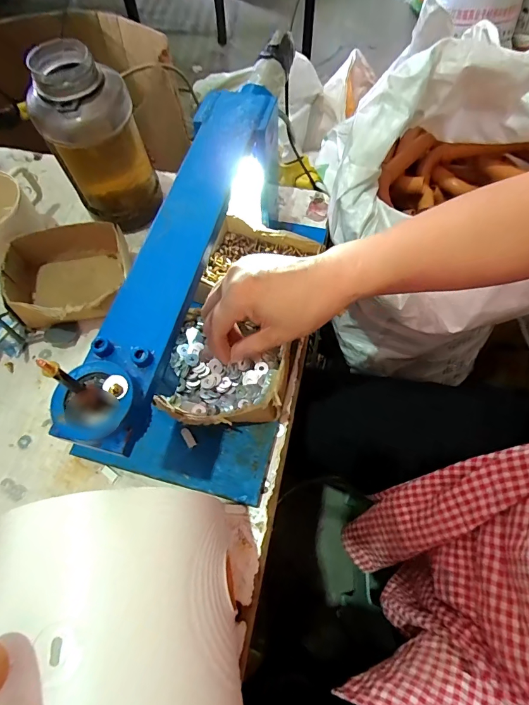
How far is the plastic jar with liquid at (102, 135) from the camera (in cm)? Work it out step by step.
Edge pixels: (41, 43), (152, 221)
True span ≈ 25.6 cm
Apparent span = √((152 - 41)² + (221 - 43)²) = 210 px
Focal length ≈ 380 px
Depth = focal length × true span / apparent span = 380 × 25.6 / 210 = 46.3 cm
